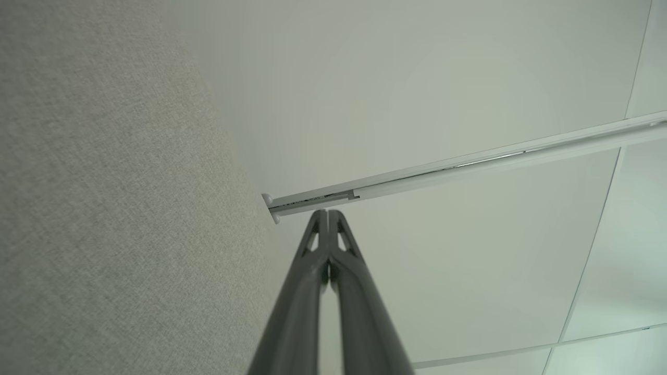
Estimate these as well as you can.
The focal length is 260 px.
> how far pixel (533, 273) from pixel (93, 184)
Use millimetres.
around 1126 millimeters
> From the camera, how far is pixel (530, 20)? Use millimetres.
around 507 millimeters
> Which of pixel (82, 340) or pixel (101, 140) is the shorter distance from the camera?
pixel (82, 340)
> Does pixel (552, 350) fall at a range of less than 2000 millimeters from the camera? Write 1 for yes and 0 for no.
1
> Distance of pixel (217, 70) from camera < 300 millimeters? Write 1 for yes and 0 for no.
0
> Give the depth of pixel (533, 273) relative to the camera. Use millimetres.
around 850 millimeters
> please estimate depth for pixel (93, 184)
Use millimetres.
around 145 millimeters
